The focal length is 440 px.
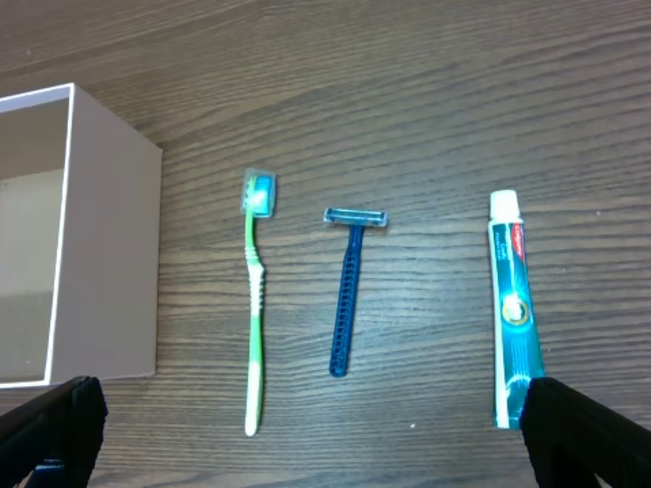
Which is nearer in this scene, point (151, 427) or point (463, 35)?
point (151, 427)

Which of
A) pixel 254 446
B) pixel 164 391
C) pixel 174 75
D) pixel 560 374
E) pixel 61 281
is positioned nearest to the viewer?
pixel 61 281

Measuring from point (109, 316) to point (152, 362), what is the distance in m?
0.060

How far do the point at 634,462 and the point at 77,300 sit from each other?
26.8cm

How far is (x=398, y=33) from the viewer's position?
0.352m

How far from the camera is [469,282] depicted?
296 mm

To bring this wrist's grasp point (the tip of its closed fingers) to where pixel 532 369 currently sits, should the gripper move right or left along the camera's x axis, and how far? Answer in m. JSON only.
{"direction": "right", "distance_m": 0.126}

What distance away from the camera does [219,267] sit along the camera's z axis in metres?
0.336

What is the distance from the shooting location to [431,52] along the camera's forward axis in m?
0.341

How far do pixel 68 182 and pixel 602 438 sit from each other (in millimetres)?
279

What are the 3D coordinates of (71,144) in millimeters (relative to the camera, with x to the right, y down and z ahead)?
(-157, -61, 263)

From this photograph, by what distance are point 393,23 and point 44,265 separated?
1.172 ft

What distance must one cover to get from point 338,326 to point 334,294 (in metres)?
0.024

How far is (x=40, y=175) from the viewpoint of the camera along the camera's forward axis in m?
0.391

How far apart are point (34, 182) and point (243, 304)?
0.788 feet

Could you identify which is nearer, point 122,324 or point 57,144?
point 122,324

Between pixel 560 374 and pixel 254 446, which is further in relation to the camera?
pixel 254 446

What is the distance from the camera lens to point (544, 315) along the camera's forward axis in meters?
0.282

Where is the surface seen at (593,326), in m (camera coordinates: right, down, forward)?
(0.164, 0.050, 0.276)

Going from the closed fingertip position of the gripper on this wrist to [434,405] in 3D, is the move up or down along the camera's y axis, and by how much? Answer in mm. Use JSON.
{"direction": "down", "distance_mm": 69}

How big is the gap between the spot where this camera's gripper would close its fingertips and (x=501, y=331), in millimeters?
209

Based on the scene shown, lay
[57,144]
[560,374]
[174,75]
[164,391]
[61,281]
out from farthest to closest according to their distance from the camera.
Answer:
1. [174,75]
2. [57,144]
3. [164,391]
4. [560,374]
5. [61,281]

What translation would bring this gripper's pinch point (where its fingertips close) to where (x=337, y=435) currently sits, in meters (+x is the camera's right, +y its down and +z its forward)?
(0.012, 0.092, 0.195)

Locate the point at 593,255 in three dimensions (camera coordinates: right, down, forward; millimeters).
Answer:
(170, 7, 285)

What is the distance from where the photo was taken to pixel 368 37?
1.169ft

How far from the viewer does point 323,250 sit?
0.322m

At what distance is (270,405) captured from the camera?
303 mm
